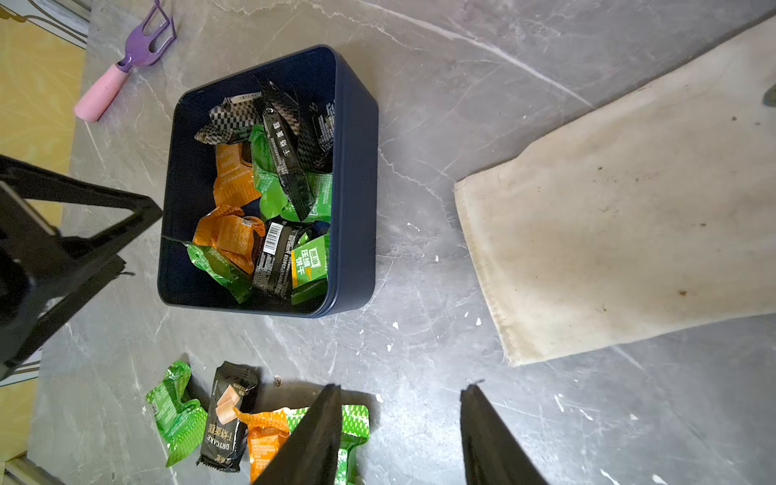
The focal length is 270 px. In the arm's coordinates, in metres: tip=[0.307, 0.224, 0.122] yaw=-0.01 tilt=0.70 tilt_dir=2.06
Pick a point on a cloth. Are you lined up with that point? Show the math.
Cloth: at (629, 211)
Where the gripper would land if lowered straight down: (455, 338)
Offset right in the image ≈ 0.108 m
Offset up in the image ≈ 0.079 m
Image right, in the arm's axes = (cos(yaw), sin(yaw)) = (cos(-0.01), sin(-0.01)) = (1.000, -0.010)
Image up, in the arm's axes = (-sin(yaw), cos(yaw)) = (0.010, 1.000)
Move = offset right * image right + offset up * image up = 0.108 * (1.000, -0.010) + 0.079 * (0.010, 1.000) = (0.109, 0.078) m
Goal = tip + move = (0.307, 0.224) + (0.109, 0.078) = (0.416, 0.302) m
Length of the move = sqrt(0.109^2 + 0.078^2) = 0.134 m
Lined up (within 0.02 m)? 0.134 >= 0.02, so no
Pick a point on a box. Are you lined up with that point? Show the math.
Box: at (356, 188)
Where the gripper would land if lowered straight down: (455, 338)
Offset right in the image ≈ -0.066 m
Offset up in the image ≈ 0.104 m
Image right, in the arm's axes = (cos(yaw), sin(yaw)) = (cos(-0.01), sin(-0.01)) = (1.000, -0.010)
Image up, in the arm's axes = (-sin(yaw), cos(yaw)) = (0.010, 1.000)
Move = offset right * image right + offset up * image up = -0.066 * (1.000, -0.010) + 0.104 * (0.010, 1.000) = (-0.065, 0.105) m
Goal = tip + move = (0.307, 0.224) + (-0.065, 0.105) = (0.242, 0.329) m
Length of the move = sqrt((-0.065)^2 + 0.105^2) = 0.123 m
Lined up (within 0.02 m)? 0.123 >= 0.02, so no
